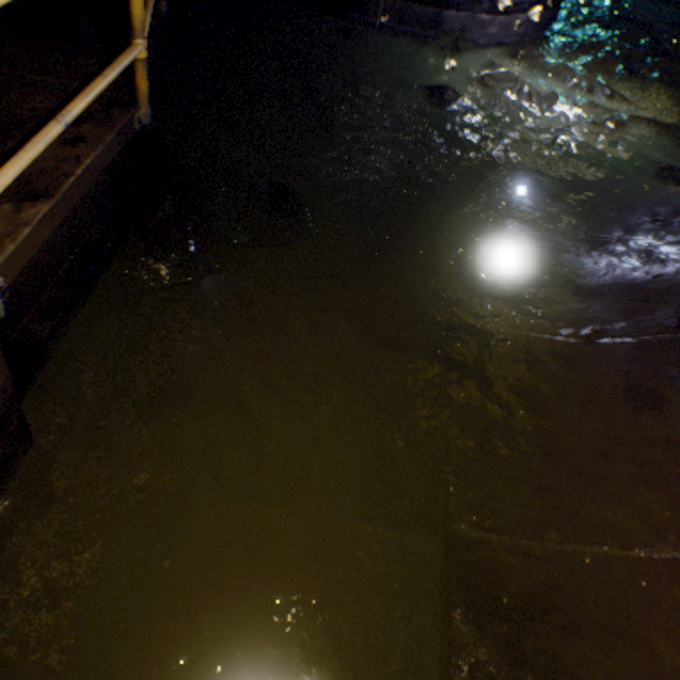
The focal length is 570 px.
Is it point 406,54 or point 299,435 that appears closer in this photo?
point 299,435

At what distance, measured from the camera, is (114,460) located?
99.5 inches

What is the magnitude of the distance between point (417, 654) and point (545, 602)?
1.77 feet

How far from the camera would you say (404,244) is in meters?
3.80

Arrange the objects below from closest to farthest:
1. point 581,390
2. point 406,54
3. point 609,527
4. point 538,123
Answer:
point 609,527
point 581,390
point 538,123
point 406,54

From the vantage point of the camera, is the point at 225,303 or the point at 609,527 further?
the point at 225,303

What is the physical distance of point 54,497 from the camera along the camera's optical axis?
239 centimetres

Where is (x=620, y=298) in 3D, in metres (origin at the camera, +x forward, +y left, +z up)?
(3.40, -1.73, 0.27)

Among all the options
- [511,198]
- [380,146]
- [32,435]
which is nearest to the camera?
[32,435]

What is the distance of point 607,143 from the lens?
4991 mm

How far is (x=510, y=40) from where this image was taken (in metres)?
6.03

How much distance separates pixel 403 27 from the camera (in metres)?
5.63

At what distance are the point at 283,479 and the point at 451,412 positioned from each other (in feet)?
2.86

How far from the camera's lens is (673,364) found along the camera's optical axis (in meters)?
2.93

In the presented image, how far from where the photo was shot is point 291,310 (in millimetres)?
3240

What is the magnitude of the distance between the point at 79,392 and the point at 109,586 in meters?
0.80

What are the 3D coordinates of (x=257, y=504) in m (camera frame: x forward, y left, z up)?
(2.51, 0.34, -0.68)

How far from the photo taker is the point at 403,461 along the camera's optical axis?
276cm

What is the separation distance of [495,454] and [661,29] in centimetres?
889

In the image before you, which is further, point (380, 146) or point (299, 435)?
point (380, 146)

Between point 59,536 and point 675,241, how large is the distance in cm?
387

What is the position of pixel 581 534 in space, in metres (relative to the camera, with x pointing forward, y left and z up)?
(2.48, -1.04, -0.82)

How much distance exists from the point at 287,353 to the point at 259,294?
443mm
